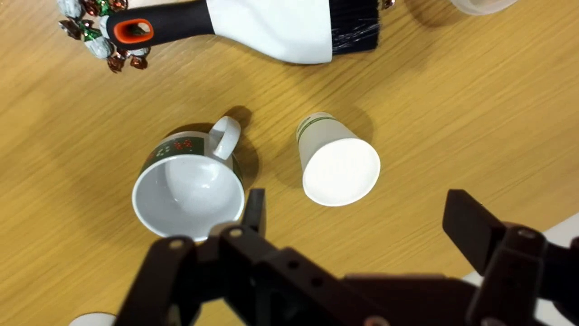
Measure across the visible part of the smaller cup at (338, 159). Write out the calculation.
Actual size ≈ 11.0 cm
Edge pixels: (333, 117), (345, 205)
Size in pixels = √((345 − 333)² + (205 − 117)²) = 89 px
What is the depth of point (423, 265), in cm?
66.4
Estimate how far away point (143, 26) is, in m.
0.33
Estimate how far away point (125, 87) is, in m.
0.38
